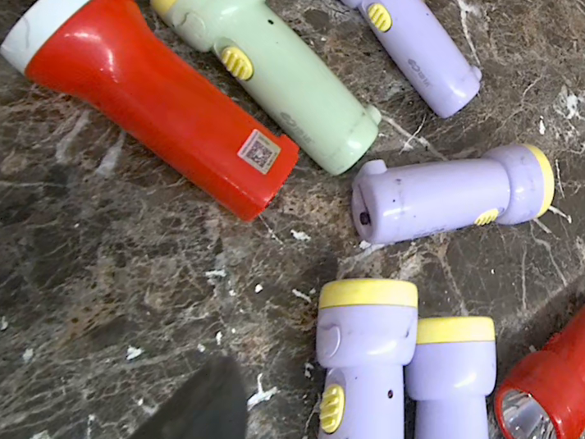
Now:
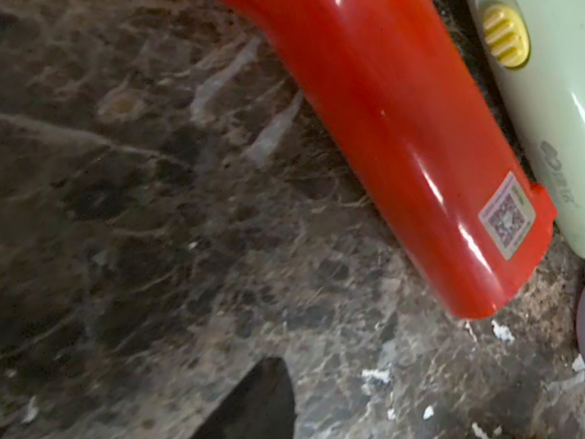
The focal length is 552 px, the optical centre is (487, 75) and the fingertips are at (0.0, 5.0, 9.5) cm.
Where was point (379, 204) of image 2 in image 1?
[191, 179]
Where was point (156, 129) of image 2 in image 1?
[38, 171]
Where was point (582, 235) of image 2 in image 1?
[324, 158]
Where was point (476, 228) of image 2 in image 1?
[236, 163]
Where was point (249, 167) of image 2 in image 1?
[101, 178]
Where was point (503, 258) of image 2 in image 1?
[262, 174]
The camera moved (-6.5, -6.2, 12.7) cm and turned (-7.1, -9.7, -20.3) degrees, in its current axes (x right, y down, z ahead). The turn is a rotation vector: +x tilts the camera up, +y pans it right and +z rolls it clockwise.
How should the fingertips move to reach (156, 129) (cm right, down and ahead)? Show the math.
In image 1: (38, 171)
Lens distortion: small
Without the rotation = (38, 171) rotated by (7.1, 9.7, 20.3) degrees = (180, -32)
Disparity in y = -32 - 129 = -161 px
Pixels from centre = -32 - 75 = -107 px
Depth = (focal length * move down - pixels from centre * move ahead) / disparity = (552 * (-6.2) - (-107) * 12.7) / (-161) = (-3422.4 - (-1358.9)) / (-161) = -2063.5 / (-161) = 12.8 cm
Right of the camera = (x - centre x) * depth / focal length = (156 - 487) * 12.8 / 552 = -7.7 cm
Down from the camera = (y - centre y) * depth / focal length = (129 - 75) * 12.8 / 552 = 1.3 cm
From the fingertips = (right, down, depth) - fingertips = (-7.7, 1.3, 12.8) - (0.0, 5.0, 9.5) = (-7.7, -3.7, 3.3) cm
Between the fingers? no
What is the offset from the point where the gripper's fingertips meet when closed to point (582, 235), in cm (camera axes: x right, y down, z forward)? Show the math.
In image 1: (324, 158)
Lens distortion: small
Without the rotation = (324, 158) rotated by (7.1, 9.7, 20.3) degrees = (415, 46)
Disparity in y = 46 - 235 = -189 px
Pixels from centre = 46 - 75 = -29 px
Depth = (focal length * move down - pixels from centre * move ahead) / disparity = (552 * (-6.2) - (-29) * 12.7) / (-189) = (-3422.4 - (-368.3)) / (-189) = -3054.1 / (-189) = 16.2 cm
Right of the camera ≈ 2.8 cm
Down from the camera ≈ 4.4 cm
From the fingertips = (right, down, depth) - fingertips = (2.8, 4.4, 16.2) - (0.0, 5.0, 9.5) = (2.8, -0.6, 6.7) cm
Between the fingers? no
